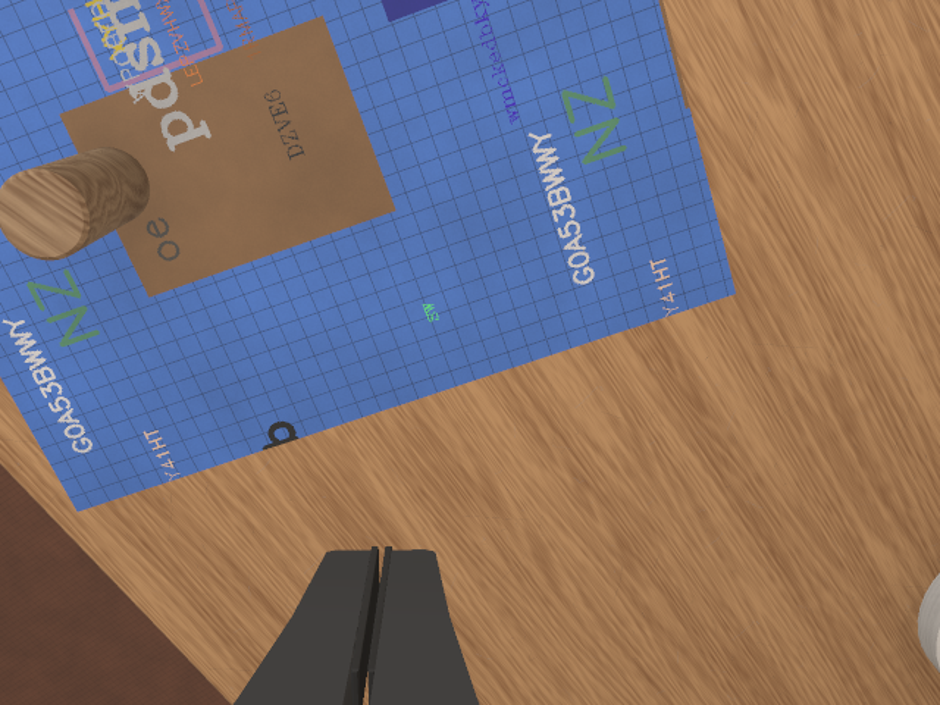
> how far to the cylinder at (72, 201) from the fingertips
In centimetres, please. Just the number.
23
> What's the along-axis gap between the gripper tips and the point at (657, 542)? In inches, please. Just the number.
10
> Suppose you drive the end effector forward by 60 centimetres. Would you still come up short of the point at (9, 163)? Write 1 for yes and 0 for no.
0
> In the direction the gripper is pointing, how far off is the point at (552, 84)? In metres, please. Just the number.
0.26
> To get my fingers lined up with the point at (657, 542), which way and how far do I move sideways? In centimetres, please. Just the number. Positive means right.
10
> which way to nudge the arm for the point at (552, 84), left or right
right
